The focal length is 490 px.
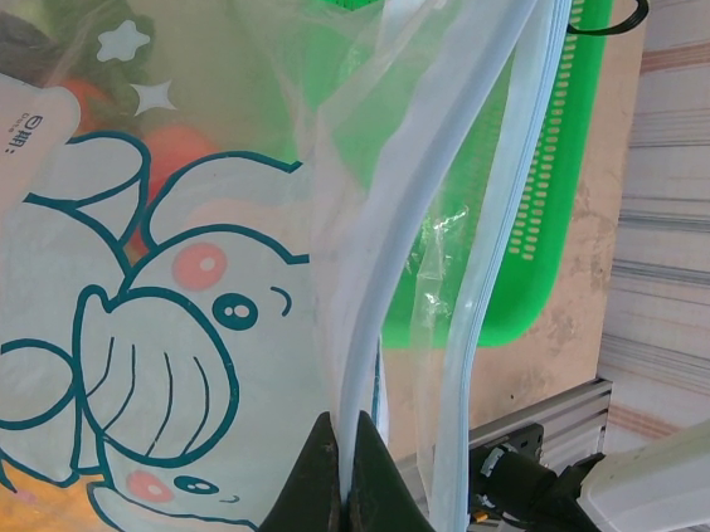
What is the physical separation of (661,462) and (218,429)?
41.3 cm

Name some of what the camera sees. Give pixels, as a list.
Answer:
- zipper (371,306)

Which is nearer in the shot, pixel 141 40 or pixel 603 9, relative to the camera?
pixel 141 40

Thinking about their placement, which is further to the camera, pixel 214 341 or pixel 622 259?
pixel 622 259

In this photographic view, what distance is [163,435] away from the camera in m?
0.131

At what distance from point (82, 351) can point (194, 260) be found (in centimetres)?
4.0

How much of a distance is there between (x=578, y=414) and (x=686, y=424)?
0.146 metres

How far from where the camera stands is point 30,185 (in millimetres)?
144

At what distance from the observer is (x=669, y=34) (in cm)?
68.9

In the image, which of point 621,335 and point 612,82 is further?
point 621,335

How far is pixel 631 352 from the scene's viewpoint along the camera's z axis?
0.743 meters

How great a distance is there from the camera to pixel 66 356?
0.133 metres

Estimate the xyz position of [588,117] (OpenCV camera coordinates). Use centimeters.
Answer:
(18.1, -11.5, 38.6)

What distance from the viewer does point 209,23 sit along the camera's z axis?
18.2 centimetres

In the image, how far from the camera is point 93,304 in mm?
134

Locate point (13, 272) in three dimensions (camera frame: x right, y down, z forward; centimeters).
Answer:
(-10.0, 0.2, 13.8)

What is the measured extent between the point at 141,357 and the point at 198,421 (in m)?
0.023

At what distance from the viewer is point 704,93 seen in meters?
0.663
